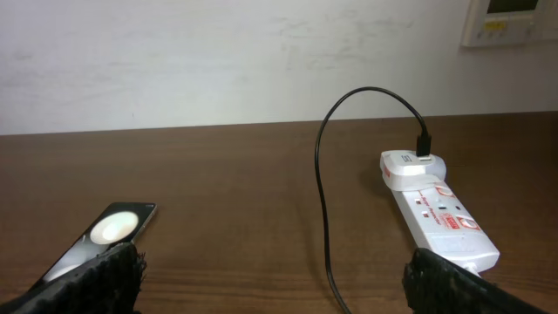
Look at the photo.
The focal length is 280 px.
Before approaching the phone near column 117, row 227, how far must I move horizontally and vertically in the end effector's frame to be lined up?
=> Left by 20.4 cm, down by 15.8 cm.
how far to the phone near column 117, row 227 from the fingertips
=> Roughly 33.5 cm.
